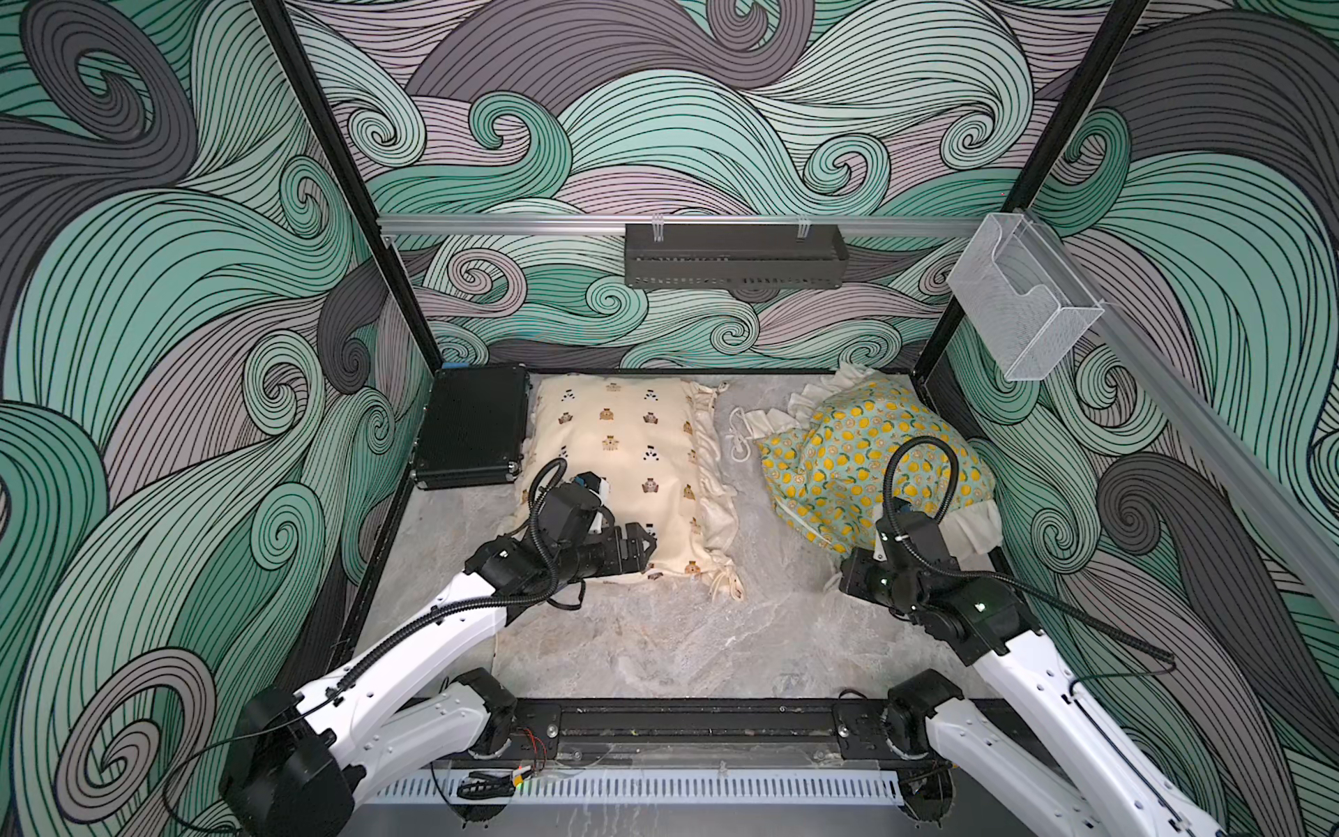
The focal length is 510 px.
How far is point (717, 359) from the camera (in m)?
1.256
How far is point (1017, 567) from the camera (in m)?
0.956
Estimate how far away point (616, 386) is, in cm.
104.5
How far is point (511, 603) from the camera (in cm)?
53.6
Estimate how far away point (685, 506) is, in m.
0.913
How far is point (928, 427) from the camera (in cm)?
99.2
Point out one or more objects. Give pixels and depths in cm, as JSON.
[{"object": "black base rail", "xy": [705, 729], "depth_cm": 76.0}]
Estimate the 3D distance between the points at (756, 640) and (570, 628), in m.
0.310
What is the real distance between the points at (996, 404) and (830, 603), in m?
0.538
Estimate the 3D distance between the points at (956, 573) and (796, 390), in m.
0.668
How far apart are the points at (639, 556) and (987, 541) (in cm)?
67.3
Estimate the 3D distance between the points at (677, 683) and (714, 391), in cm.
59.5
